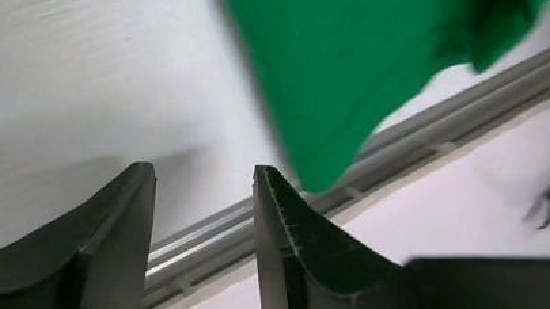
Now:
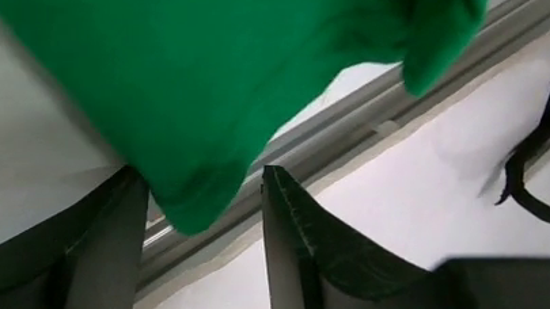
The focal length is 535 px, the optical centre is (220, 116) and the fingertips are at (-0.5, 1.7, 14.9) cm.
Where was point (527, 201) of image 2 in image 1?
out of view
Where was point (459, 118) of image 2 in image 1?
[508, 146]
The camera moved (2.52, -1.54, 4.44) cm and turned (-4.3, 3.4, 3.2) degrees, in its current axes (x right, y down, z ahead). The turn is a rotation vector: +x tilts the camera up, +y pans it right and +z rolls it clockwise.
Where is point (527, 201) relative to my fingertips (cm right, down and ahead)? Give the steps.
Match in image 1: out of view, so can't triangulate
Estimated depth: about 31.1 cm
Right of the camera: about 18.1 cm
Down from the camera: about 5.0 cm
From the fingertips = (right, down, depth) - fingertips = (18.1, 5.0, 31.1) - (-0.5, 1.7, 14.9) = (18.6, 3.3, 16.2) cm
Between the fingers? no
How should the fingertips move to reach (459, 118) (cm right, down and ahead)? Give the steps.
Match in image 1: (508, 146)
Lens distortion: small
With the camera's turn undone = (508, 146) rotated by (4.3, -3.4, -3.2) degrees = (468, 91)
Parallax in y = 91 - 118 = -27 px
Pixels from centre = 91 - 116 = -25 px
Depth = (focal length * move down - pixels from centre * move ahead) / parallax = (535 * (-1.54) - (-25) * 4.44) / (-27) = (-823.9 - (-111)) / (-27) = -712.9 / (-27) = 26.4 cm
Right of the camera = (x - centre x) * depth / focal length = (459 - 220) * 26.4 / 535 = 11.8 cm
Down from the camera = (y - centre y) * depth / focal length = (118 - 116) * 26.4 / 535 = 0.1 cm
From the fingertips = (right, down, depth) - fingertips = (11.8, 0.1, 26.4) - (-0.5, 1.7, 14.9) = (12.3, -1.6, 11.5) cm
Between the fingers? no
